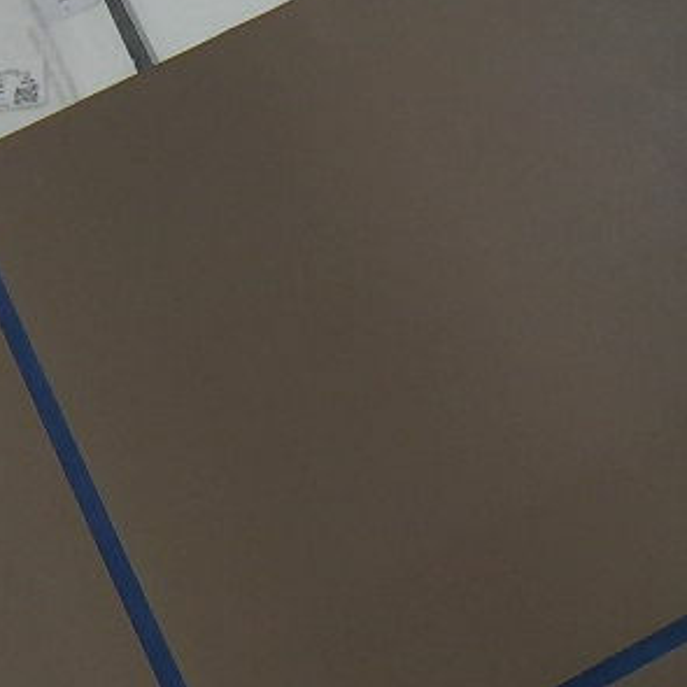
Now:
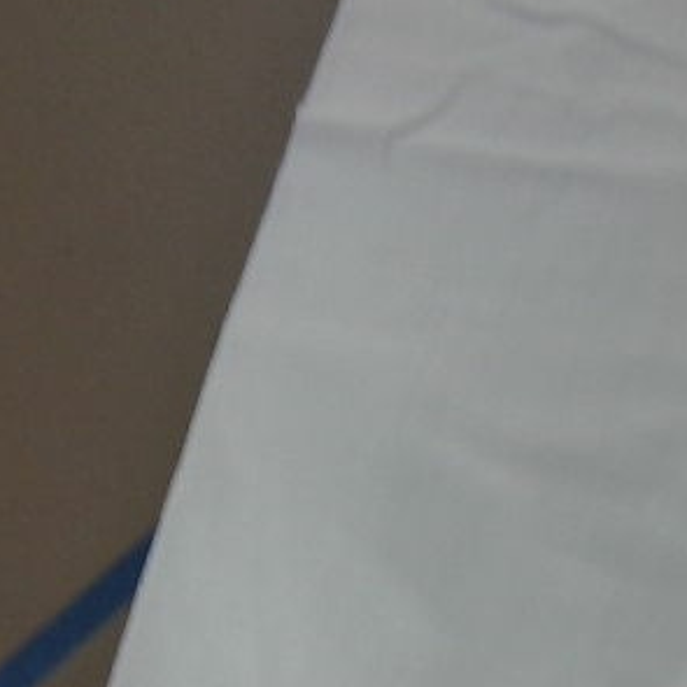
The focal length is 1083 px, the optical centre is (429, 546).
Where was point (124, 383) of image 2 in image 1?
out of view
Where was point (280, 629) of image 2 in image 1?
out of view
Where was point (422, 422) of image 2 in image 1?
out of view
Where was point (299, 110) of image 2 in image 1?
out of view
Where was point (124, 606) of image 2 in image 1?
out of view
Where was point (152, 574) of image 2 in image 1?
out of view
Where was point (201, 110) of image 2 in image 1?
out of view
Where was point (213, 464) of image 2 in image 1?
out of view
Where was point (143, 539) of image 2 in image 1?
out of view
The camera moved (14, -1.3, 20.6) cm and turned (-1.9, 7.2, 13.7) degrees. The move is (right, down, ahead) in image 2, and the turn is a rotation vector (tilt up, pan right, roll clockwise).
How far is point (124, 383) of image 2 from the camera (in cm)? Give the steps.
In image 1: out of view, so can't triangulate
Depth by eye: about 27.9 cm
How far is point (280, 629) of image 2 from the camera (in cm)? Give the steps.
In image 1: out of view, so can't triangulate
Depth by eye: about 25.7 cm
